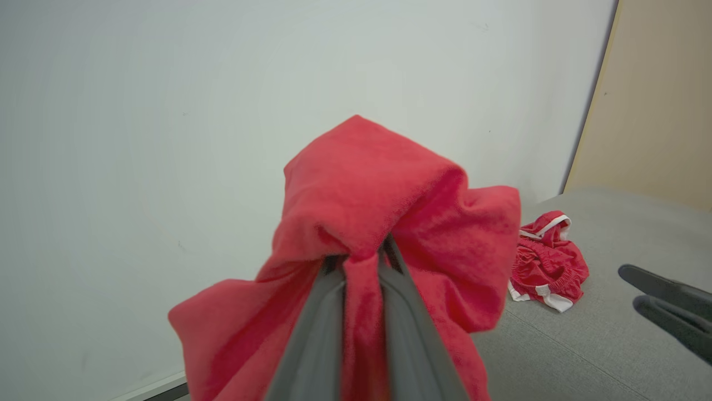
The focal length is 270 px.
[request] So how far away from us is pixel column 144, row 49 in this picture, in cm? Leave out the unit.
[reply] 39.6
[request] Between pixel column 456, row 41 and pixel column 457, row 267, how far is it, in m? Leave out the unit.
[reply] 0.824
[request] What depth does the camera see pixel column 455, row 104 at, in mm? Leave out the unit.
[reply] 810
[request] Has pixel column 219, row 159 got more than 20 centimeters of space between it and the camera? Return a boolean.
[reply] true
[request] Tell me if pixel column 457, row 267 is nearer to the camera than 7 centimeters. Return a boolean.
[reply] false
